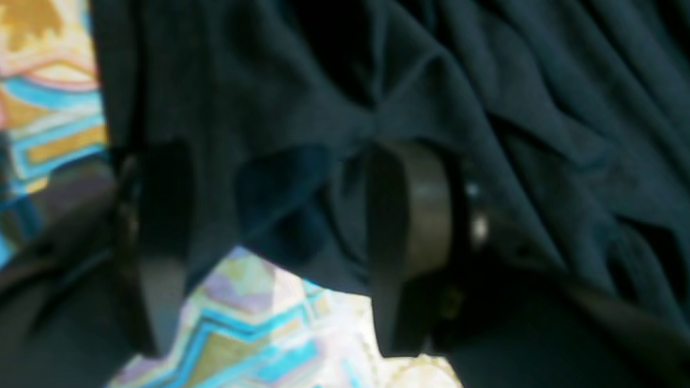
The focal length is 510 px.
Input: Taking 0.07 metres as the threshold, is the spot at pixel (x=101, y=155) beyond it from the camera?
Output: yes
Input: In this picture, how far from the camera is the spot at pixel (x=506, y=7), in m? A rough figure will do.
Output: 0.18 metres
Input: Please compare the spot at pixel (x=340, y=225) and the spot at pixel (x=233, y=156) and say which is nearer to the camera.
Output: the spot at pixel (x=233, y=156)
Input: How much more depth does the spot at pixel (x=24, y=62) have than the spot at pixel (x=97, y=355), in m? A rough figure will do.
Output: 0.04 metres
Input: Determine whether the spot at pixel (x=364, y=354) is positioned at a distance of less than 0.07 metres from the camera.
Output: no
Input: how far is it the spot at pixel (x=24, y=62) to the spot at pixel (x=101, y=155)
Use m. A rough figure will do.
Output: 0.03 metres
